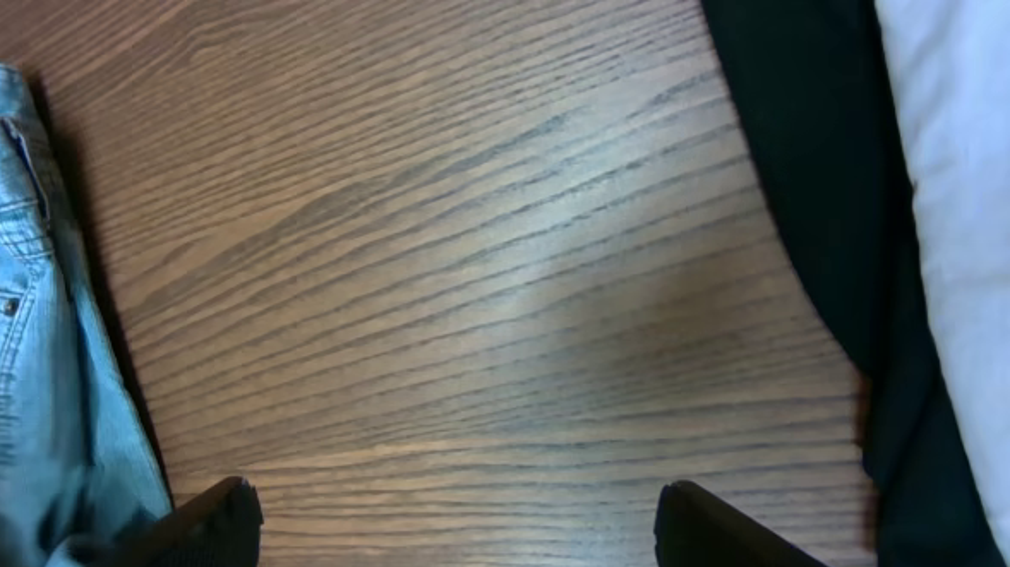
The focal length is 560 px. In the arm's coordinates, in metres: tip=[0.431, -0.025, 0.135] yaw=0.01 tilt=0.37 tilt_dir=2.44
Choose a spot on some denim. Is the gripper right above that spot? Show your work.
Denim: pixel (36, 471)
Spot straight below the gripper: (556, 329)
Offset right in the picture ≈ -0.273 m
Offset up in the picture ≈ -0.093 m
Picture right, in the arm's axes = (cos(yaw), sin(yaw)) = (cos(0.01), sin(0.01)) = (1.000, 0.010)
Picture up, in the arm's axes = (-sin(yaw), cos(yaw)) = (-0.010, 1.000)
Move = offset right × picture right + offset up × picture up = -0.273 × (1.000, 0.010) + (-0.093) × (-0.010, 1.000) = (-0.272, -0.096) m
New position = tip + move = (0.431, -0.025) + (-0.272, -0.096) = (0.159, -0.121) m
Length of the move = √((-0.272)² + (-0.096)²) = 0.288 m
Lined up (within 0.02 m)? 0.288 ≥ 0.02, so no
